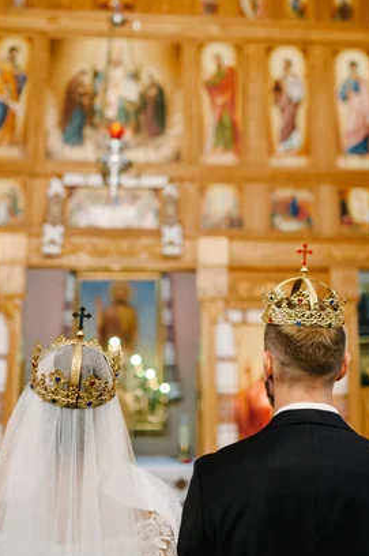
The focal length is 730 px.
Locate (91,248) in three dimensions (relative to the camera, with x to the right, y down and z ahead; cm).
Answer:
(-104, -33, 823)

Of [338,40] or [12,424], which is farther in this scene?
[338,40]

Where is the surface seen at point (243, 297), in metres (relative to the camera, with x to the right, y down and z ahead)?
(0.66, 0.22, 8.28)

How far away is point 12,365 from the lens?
792 centimetres

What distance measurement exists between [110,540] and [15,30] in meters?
7.30

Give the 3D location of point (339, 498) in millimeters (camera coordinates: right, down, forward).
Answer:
(432, 612, 2063)

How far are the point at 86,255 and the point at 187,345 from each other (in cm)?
219

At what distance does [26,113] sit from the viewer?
336 inches

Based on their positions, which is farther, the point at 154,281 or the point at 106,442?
the point at 154,281

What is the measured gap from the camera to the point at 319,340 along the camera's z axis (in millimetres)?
2186

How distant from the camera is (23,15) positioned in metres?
8.61

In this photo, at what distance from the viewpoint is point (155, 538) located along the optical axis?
2.74 meters

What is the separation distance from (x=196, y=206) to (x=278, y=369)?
20.7 ft

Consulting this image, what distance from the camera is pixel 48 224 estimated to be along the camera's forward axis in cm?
818

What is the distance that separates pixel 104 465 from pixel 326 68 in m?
7.19

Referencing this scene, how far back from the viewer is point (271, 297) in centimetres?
250

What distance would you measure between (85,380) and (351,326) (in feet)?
19.3

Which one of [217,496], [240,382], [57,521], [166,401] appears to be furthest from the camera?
[166,401]

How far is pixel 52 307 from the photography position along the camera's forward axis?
8.99 m

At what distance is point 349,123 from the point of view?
8810 mm

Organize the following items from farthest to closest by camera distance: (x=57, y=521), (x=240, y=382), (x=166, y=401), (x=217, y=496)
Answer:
(x=166, y=401) → (x=240, y=382) → (x=57, y=521) → (x=217, y=496)

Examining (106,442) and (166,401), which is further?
(166,401)

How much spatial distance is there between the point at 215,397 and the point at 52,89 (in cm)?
406
